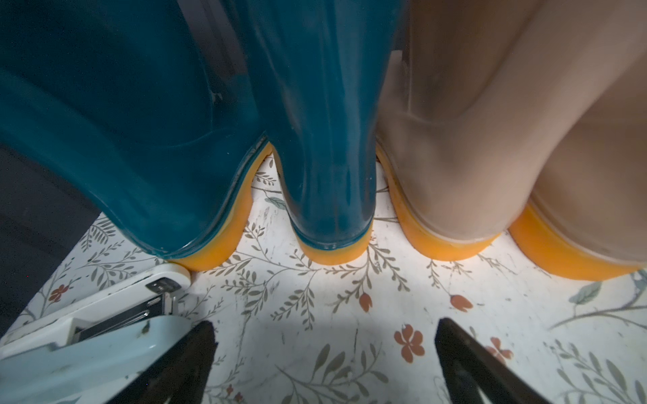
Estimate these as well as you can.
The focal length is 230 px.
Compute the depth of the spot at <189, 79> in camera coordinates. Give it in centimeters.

14.2

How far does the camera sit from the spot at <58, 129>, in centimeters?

8.3

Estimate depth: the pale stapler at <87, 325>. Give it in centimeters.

13.5

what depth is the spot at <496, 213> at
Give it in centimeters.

11.1

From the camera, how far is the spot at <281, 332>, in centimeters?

14.0

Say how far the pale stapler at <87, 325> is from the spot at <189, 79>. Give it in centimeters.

15.3

